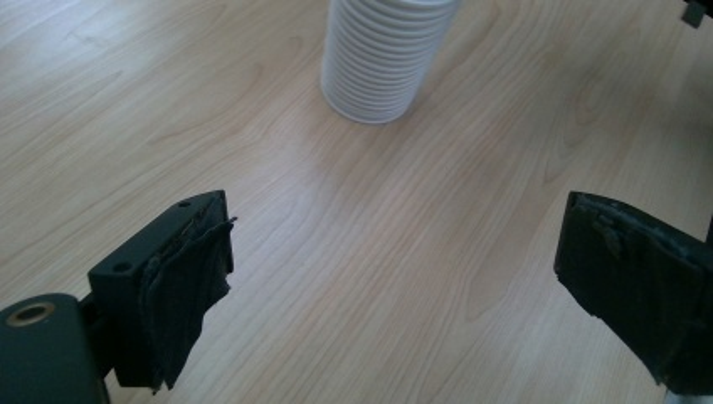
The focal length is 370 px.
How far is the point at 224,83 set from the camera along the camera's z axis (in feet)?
0.855

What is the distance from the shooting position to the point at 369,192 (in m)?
0.246

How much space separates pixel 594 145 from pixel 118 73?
368 mm

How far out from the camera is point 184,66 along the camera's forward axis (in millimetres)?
260

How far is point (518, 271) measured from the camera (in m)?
0.242

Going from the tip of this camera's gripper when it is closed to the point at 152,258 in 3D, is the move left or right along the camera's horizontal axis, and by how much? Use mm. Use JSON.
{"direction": "left", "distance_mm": 47}

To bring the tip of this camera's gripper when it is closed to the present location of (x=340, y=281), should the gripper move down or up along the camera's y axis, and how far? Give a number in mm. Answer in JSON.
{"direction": "down", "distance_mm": 45}

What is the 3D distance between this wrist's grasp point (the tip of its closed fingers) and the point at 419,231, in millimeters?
134

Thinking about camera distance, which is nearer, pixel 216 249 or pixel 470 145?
pixel 216 249

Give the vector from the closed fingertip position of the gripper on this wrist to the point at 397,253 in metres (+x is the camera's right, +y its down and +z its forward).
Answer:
(0.016, 0.030, 0.120)

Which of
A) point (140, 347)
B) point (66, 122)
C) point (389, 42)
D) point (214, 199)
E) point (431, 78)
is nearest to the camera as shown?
point (140, 347)

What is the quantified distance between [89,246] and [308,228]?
12.1 cm

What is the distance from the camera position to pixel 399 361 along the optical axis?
8.09 inches

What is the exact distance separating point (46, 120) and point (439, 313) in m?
0.271

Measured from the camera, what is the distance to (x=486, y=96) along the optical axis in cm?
30.2

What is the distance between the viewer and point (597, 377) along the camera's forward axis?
0.731 ft

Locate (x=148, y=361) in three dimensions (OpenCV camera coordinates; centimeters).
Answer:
(-3.7, 2.8, 6.5)

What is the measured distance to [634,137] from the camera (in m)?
0.316

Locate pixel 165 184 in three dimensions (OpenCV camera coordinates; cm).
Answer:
(-11.7, -1.1, 22.3)

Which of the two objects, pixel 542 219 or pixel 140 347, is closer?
pixel 140 347

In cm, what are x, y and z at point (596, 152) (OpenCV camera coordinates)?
(19.8, -4.1, 30.0)

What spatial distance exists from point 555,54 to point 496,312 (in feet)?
0.843

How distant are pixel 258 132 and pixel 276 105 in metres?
0.026

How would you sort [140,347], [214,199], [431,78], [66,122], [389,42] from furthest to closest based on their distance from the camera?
[431,78]
[66,122]
[389,42]
[214,199]
[140,347]

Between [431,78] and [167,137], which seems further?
[431,78]

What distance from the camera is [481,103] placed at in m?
0.298

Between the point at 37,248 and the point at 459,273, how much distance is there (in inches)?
9.53
